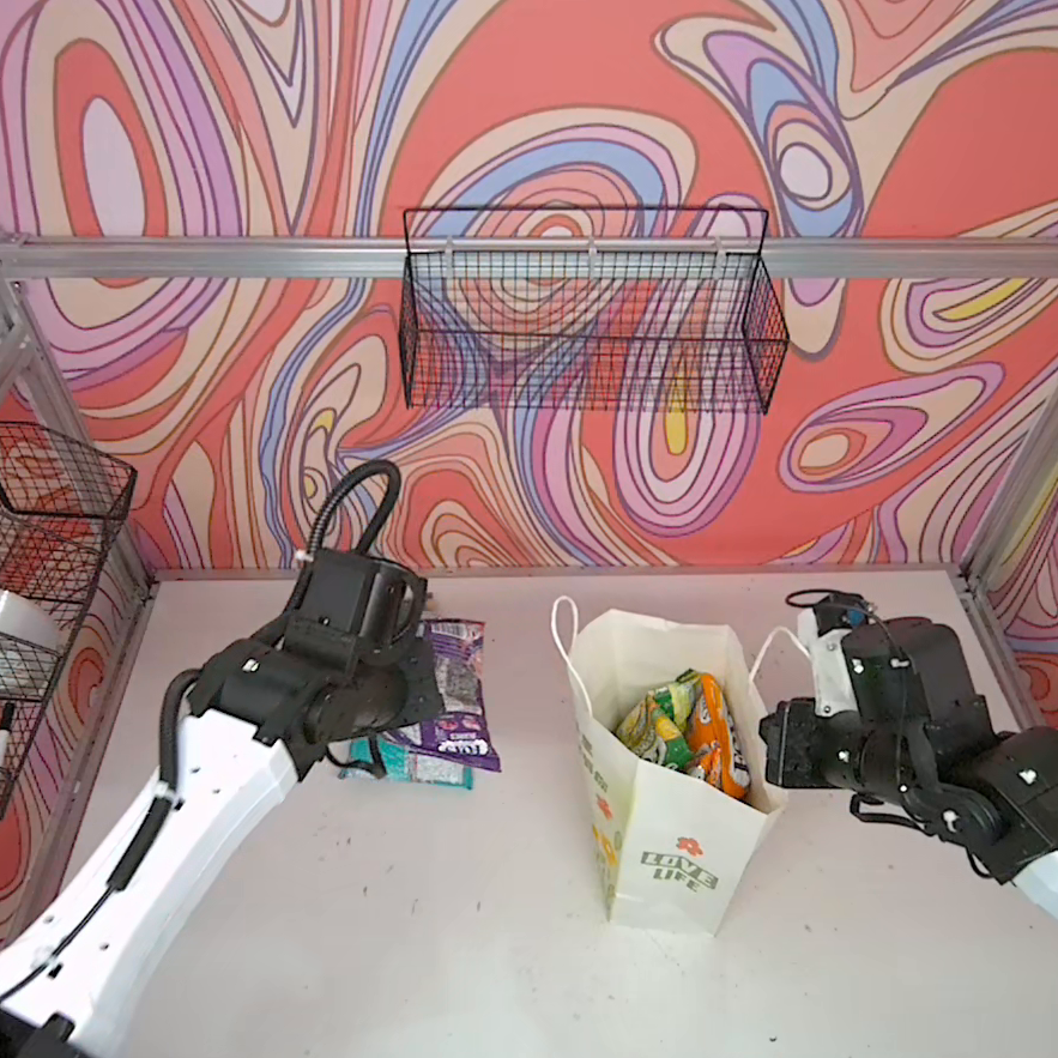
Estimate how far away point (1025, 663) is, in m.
1.195
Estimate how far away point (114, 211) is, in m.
0.899
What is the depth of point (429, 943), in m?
0.936
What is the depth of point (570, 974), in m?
0.882
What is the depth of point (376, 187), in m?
0.898
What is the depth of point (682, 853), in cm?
80.2
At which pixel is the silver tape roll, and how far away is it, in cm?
(4, 620), 74.9 cm
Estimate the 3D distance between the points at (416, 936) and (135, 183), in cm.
81.5
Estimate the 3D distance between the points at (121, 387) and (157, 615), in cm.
30.1
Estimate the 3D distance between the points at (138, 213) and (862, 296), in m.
0.781
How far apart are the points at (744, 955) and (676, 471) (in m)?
0.612
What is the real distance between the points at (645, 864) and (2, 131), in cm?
92.8
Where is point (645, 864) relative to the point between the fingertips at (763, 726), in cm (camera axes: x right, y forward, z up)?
-9.2, 7.0, -13.5
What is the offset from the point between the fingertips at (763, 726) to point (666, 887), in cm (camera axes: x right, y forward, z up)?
-7.0, 8.4, -16.0
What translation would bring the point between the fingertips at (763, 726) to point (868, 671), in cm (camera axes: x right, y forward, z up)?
1.1, -19.9, 5.0
